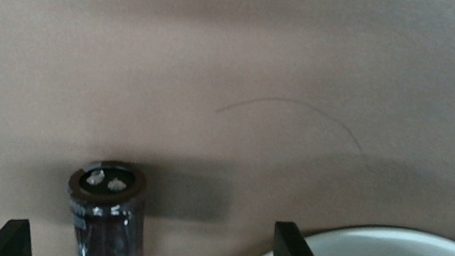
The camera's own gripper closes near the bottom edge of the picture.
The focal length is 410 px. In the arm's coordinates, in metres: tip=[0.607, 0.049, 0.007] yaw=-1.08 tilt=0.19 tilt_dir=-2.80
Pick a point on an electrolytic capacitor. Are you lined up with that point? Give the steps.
Electrolytic capacitor: at (107, 245)
Going straight down, the gripper lands at: (155, 222)
Offset right in the picture ≈ -0.015 m
Offset up in the picture ≈ 0.010 m, ignoring height (the point only appears below the landing spot because of the viewpoint)
Picture right, in the arm's axes = (cos(yaw), sin(yaw)) = (cos(-1.08), sin(-1.08)) = (0.471, -0.882)
Picture up, in the arm's axes = (-sin(yaw), cos(yaw)) = (0.882, 0.471)
Move = offset right × picture right + offset up × picture up = -0.015 × (0.471, -0.882) + 0.010 × (0.882, 0.471) = (0.002, 0.018) m
Target = tip + move = (0.607, 0.049) + (0.002, 0.018) = (0.609, 0.067) m
Length of the move = √(0.002² + 0.018²) = 0.018 m
Lined up (within 0.02 m)? 0.018 < 0.02, so yes
